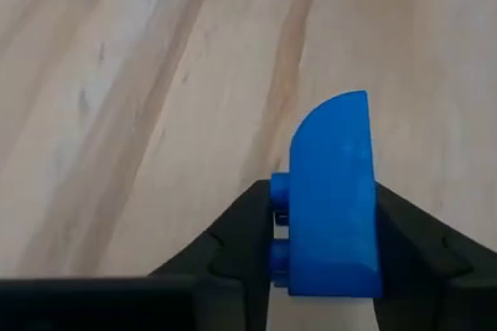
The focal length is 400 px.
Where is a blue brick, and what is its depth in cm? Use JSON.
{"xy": [332, 192], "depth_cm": 9.2}
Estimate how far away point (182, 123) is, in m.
0.15
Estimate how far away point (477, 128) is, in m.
0.15
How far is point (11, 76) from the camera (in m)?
0.15
